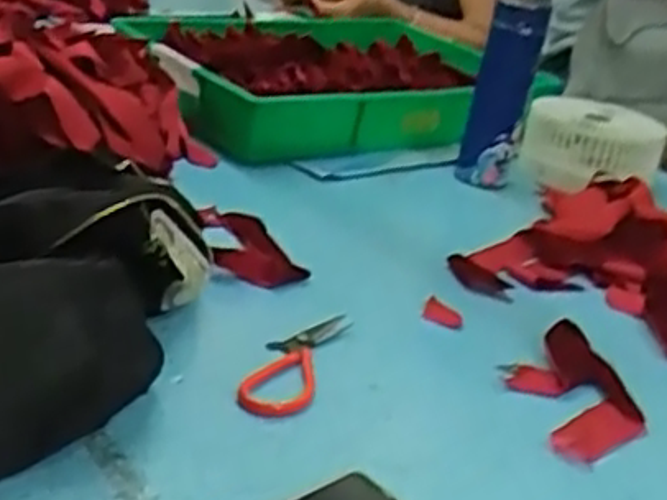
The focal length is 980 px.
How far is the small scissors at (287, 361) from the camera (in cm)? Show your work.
Opposite edges: (338, 315), (264, 417)
Real span across the view ~ 9.7 cm
Span in pixels = sqrt((338 - 264)**2 + (417 - 315)**2) = 126 px
Distance from the camera = focal length * real span / span in pixels = 980 * 9.7 / 126 = 75.4 cm
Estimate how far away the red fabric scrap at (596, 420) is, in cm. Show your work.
Opposite edges: (547, 329), (628, 442)
Real span across the view ~ 10.8 cm
Span in pixels = sqrt((628 - 547)**2 + (442 - 329)**2) = 139 px
Distance from the camera = focal length * real span / span in pixels = 980 * 10.8 / 139 = 76.1 cm
